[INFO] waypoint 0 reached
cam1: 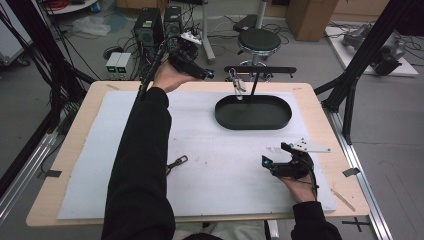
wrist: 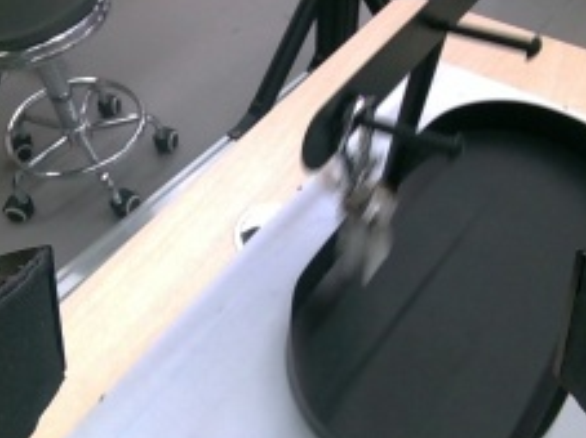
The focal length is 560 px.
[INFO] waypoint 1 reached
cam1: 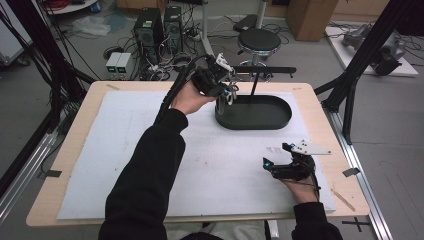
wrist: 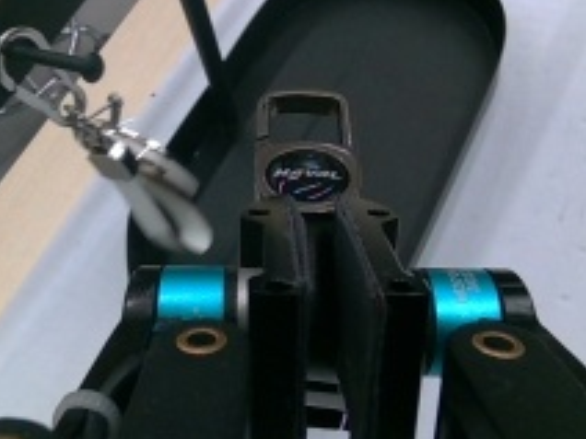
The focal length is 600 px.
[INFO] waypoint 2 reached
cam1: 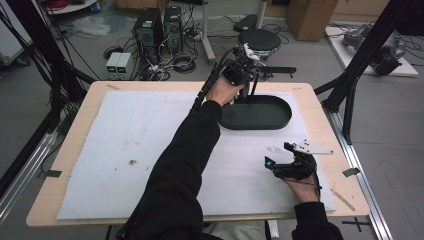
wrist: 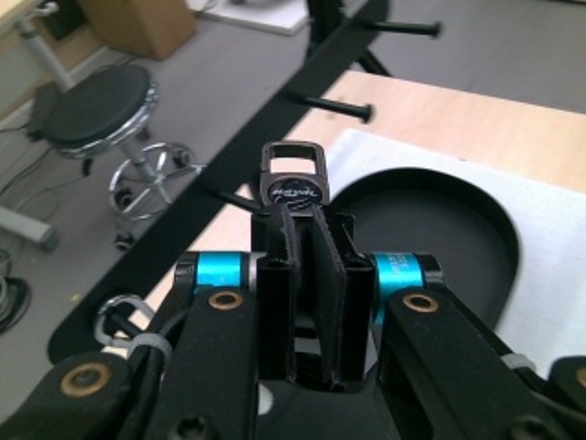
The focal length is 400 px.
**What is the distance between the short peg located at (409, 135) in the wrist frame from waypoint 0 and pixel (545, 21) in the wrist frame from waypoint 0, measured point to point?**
The vector from the short peg located at (409, 135) in the wrist frame from waypoint 0 to pixel (545, 21) in the wrist frame from waypoint 0 has a length of 1697 millimetres.

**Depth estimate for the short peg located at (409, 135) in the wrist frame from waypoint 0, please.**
The estimated depth of the short peg located at (409, 135) in the wrist frame from waypoint 0 from the camera is 206 millimetres.

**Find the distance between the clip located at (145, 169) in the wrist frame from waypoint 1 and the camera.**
The distance from the camera to the clip located at (145, 169) in the wrist frame from waypoint 1 is 255 millimetres.

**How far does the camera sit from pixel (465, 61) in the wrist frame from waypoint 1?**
Pixel (465, 61) in the wrist frame from waypoint 1 sits 380 millimetres from the camera.

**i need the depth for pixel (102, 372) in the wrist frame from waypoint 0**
The distance from the camera to pixel (102, 372) in the wrist frame from waypoint 0 comes out to 341 millimetres.

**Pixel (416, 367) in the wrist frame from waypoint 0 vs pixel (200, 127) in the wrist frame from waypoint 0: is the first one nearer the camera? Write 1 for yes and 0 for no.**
1

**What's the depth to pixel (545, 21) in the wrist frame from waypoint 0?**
The depth of pixel (545, 21) in the wrist frame from waypoint 0 is 1671 millimetres.

